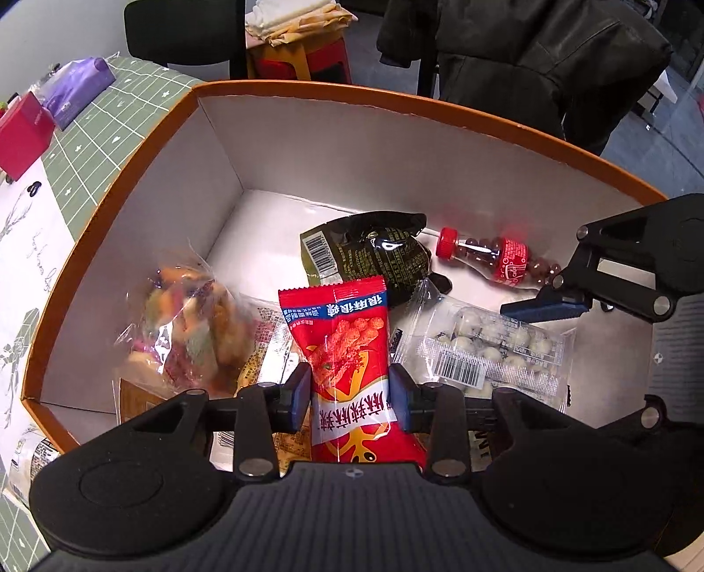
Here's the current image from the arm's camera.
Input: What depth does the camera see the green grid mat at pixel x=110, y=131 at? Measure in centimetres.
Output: 34.4
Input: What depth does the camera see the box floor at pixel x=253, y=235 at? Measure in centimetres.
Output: 24.9
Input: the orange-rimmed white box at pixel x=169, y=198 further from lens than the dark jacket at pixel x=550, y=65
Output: Nope.
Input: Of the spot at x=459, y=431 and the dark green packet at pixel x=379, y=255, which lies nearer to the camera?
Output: spot at x=459, y=431
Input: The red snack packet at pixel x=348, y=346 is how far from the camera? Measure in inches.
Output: 6.1
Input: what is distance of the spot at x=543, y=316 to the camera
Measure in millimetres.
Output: 146
